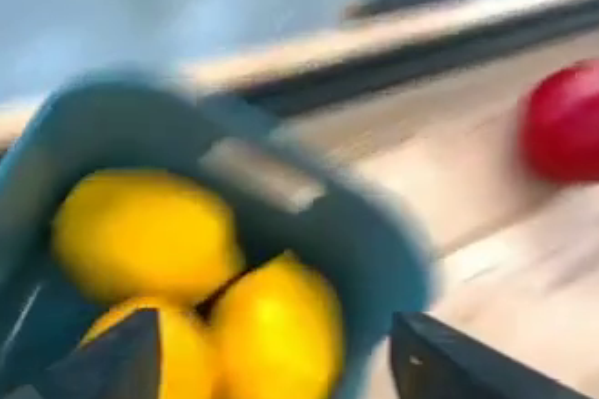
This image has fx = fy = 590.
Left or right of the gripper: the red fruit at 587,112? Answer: right
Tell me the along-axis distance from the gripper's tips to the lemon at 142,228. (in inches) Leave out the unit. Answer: 4.0
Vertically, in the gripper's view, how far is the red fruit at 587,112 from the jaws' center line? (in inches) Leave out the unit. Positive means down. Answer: -0.5
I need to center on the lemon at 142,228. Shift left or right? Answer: left
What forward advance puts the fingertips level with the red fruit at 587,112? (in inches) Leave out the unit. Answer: 8.5
